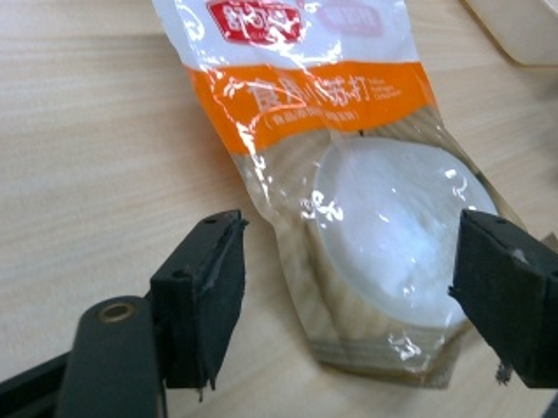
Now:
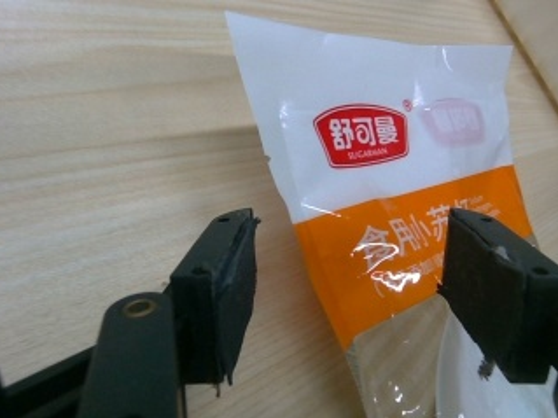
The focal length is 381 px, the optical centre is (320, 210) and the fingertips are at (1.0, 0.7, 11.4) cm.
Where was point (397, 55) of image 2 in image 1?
out of view
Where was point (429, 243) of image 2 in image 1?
[322, 103]
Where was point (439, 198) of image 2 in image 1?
[335, 73]
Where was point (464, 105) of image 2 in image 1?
[359, 6]
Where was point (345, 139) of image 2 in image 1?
[239, 22]
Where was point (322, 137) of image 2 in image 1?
[216, 18]
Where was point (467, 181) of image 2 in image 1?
[366, 65]
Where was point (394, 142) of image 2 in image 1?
[288, 28]
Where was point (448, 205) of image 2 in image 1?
[343, 80]
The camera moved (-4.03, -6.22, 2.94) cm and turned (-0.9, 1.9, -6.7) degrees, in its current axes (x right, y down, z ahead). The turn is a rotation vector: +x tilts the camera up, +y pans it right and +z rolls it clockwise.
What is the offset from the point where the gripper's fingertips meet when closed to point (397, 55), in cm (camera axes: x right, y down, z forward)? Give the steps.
In image 1: out of view, so can't triangulate
Depth by eye ≈ 14.7 cm
Right of the camera = (x − centre x) × depth ÷ focal length = (397 − 320) × 14.7 ÷ 381 = 3.0 cm
Down from the camera = (y − centre y) × depth ÷ focal length = (55 − 210) × 14.7 ÷ 381 = -6.0 cm
Offset = (right, down, depth) − fingertips = (3.0, -6.0, 14.7) − (1.0, 0.7, 11.4) = (2.0, -6.7, 3.3) cm
Between the fingers? no
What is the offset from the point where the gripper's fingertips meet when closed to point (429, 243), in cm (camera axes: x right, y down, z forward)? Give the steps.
In image 1: (322, 103)
Lens distortion: small
With the camera's turn undone = (322, 103) rotated by (0.9, -1.9, 6.7) degrees = (322, 97)
Shift in y = 97 − 243 = -146 px
Pixels from centre = 97 − 210 = -113 px
Depth = (focal length × move down − pixels from centre × move ahead) ÷ shift = (381 × (-6.22) − (-113) × 2.94) ÷ (-146) = (-2369.82 − (-332.22)) ÷ (-146) = -2037.6 ÷ (-146) = 14.0 cm
Right of the camera = (x − centre x) × depth ÷ focal length = (429 − 320) × 14.0 ÷ 381 = 4.0 cm
Down from the camera = (y − centre y) × depth ÷ focal length = (243 − 210) × 14.0 ÷ 381 = 1.2 cm
Offset = (right, down, depth) − fingertips = (4.0, 1.2, 14.0) − (1.0, 0.7, 11.4) = (3.0, 0.5, 2.6) cm
Between the fingers? no
